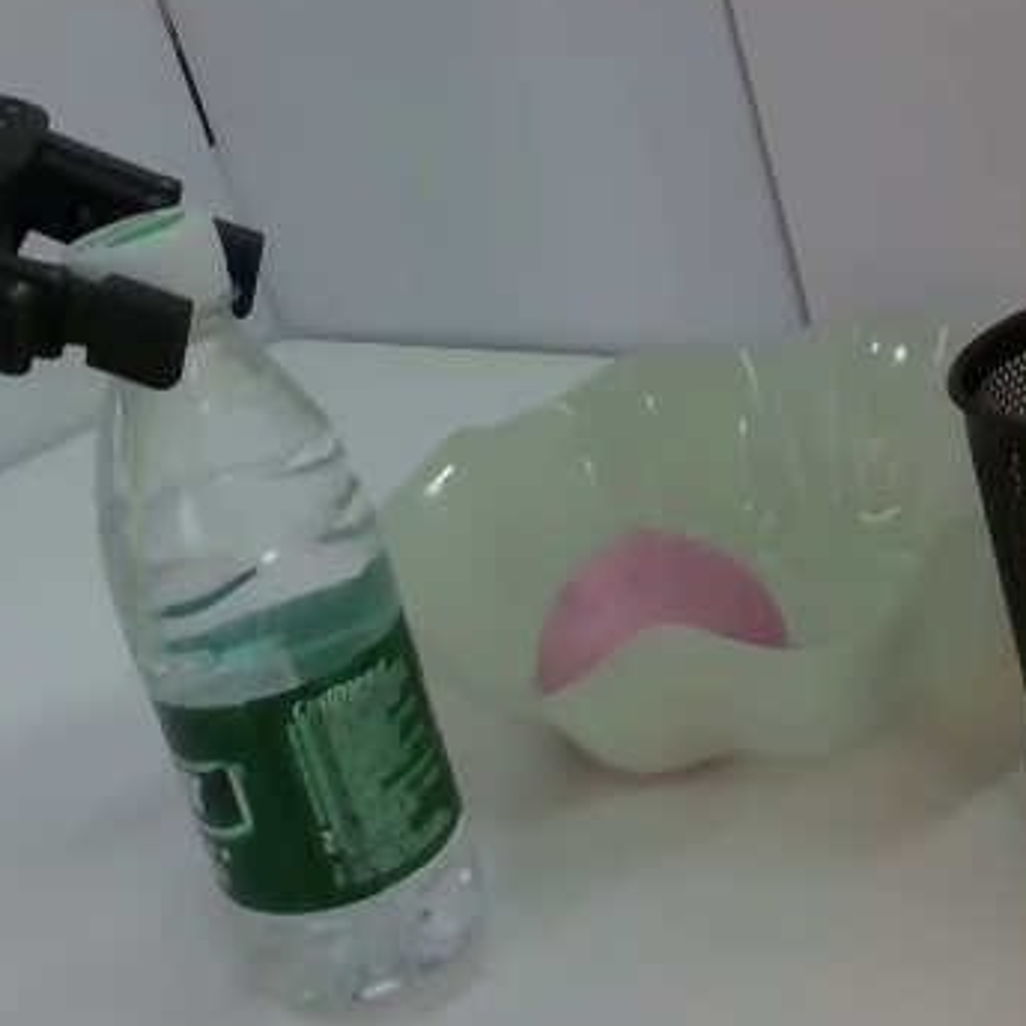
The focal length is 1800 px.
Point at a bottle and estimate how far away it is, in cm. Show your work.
Pixel: (249, 571)
Endpoints: (143, 219), (376, 996)
Size in the image = √((376 − 143)² + (996 − 219)²) = 811 px
Real size ≈ 17.9 cm
Depth = focal length × real size ÷ size in the image = 1800 × 17.9 ÷ 811 = 39.7 cm
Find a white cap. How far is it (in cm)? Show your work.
Pixel: (168, 252)
Endpoints: (67, 257), (225, 257)
Size in the image = 225 − 67 = 158 px
Real size ≈ 3.2 cm
Depth = focal length × real size ÷ size in the image = 1800 × 3.2 ÷ 158 = 36.5 cm
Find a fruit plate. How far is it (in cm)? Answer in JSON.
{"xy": [812, 454], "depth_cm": 57.4}
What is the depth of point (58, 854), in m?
0.534
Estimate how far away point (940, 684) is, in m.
0.451
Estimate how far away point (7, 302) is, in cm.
35.6
